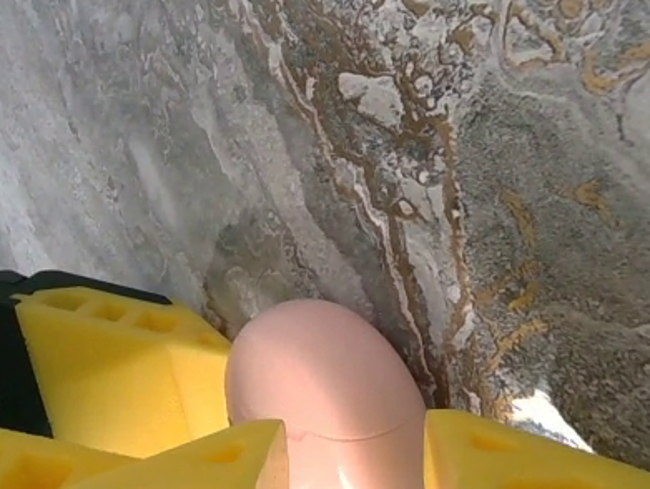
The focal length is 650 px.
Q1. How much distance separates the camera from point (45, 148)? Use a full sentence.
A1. Point (45, 148) lies at roughly 26.5 centimetres from the camera.

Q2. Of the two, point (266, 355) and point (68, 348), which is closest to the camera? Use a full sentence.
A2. Of point (266, 355) and point (68, 348), the lower depth value goes to point (266, 355).

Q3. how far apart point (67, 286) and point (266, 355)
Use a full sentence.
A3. Point (67, 286) and point (266, 355) sit about 8.1 centimetres from each other.

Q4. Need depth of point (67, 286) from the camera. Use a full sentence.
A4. The range from the camera to point (67, 286) is 17.6 centimetres.

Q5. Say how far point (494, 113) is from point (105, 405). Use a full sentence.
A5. A string stretched from point (494, 113) to point (105, 405) would measure 12.1 centimetres.

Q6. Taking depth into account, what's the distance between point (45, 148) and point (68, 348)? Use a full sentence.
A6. The direct distance between point (45, 148) and point (68, 348) works out to 13.3 centimetres.

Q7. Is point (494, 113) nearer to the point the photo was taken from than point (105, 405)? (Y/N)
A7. Y.

